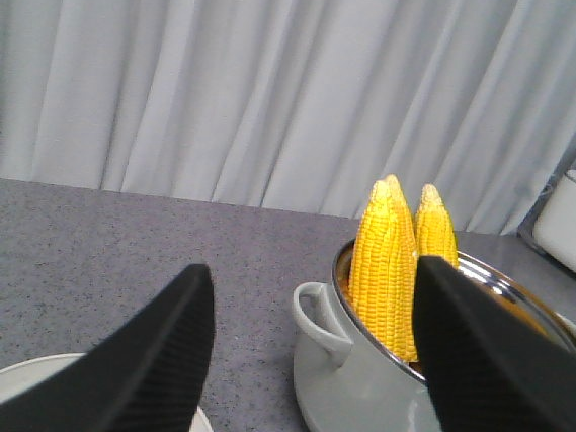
> how far left right up down to get on the pot near (351, 385)
Use millimeters. Digits only. Positive means right and down.
[34, 222]
> Compute the distance from the fingertips to the corn near (435, 232). Use millimeters. Digits only.
418
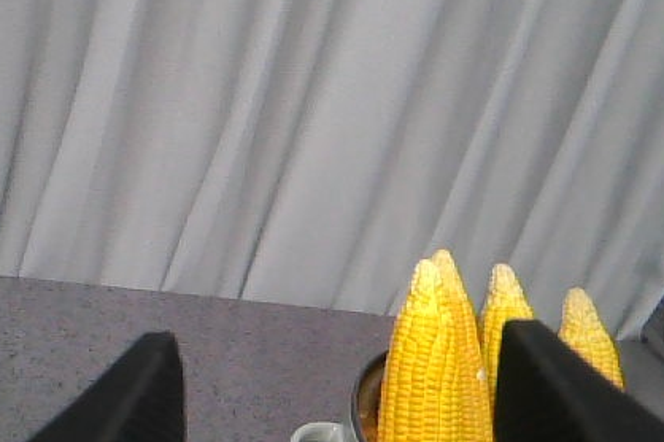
> Compute the distance from the fingertips to the corn near (583, 333). Use millimeters. Digits only.
431
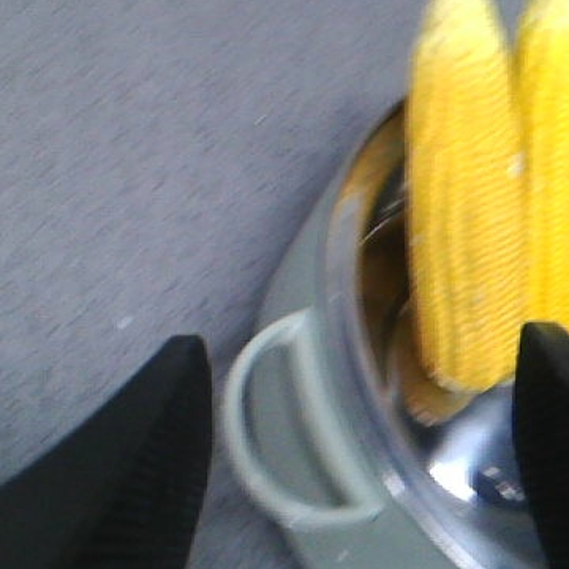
> Compute the distance from the fingertips to the pot. Use millimeters. Digits only.
144
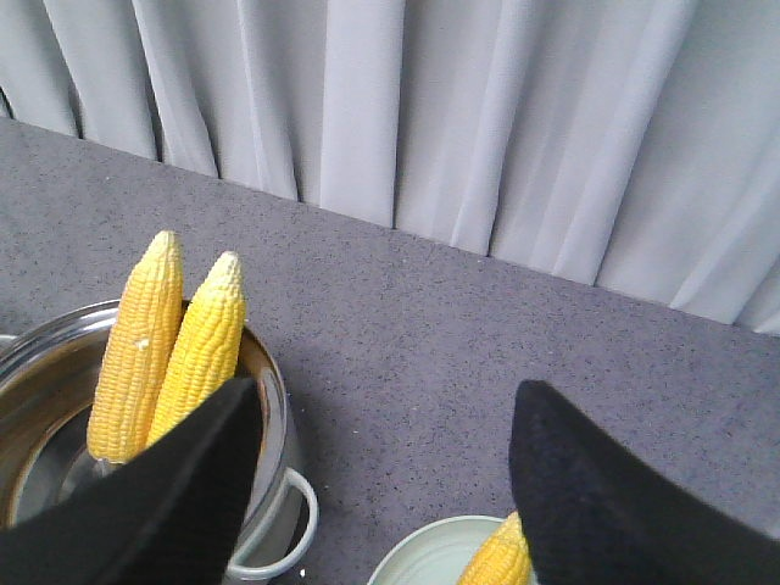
> Compute the distance from the fingertips to the green plate. Use millimeters. Digits only.
409
